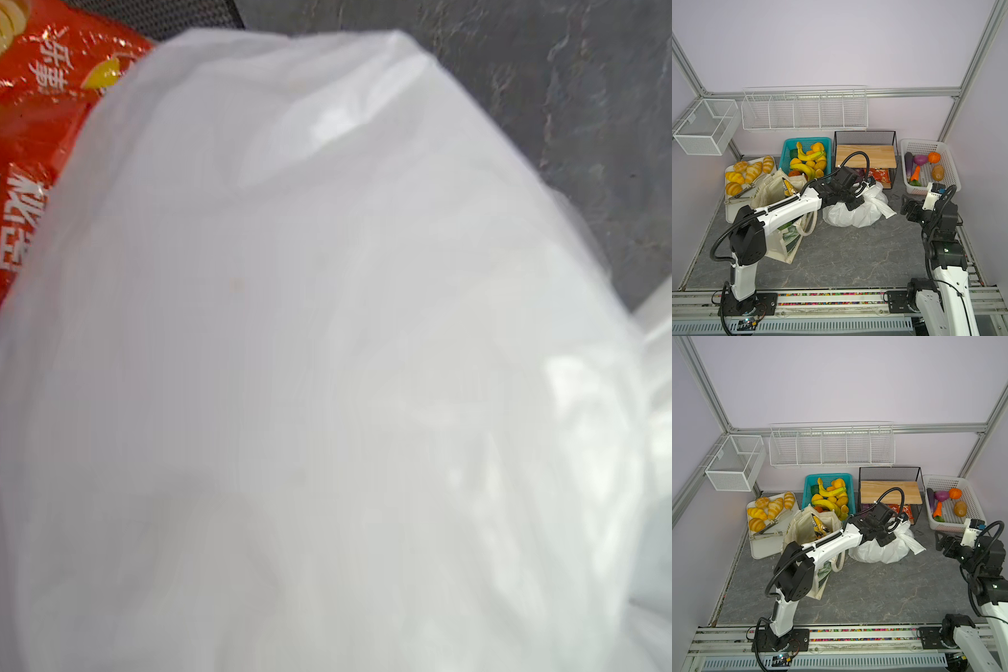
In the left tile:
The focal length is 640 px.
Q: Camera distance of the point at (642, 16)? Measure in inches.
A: 11.0 inches
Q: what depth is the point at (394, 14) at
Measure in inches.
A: 11.9 inches
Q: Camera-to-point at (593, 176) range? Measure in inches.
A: 10.5 inches
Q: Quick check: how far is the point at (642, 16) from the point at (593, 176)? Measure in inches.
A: 2.8 inches
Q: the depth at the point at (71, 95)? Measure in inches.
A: 10.1 inches
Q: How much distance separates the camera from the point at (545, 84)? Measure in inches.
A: 11.0 inches
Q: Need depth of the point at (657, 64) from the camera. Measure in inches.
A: 10.8 inches
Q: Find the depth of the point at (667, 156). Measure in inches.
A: 10.3 inches
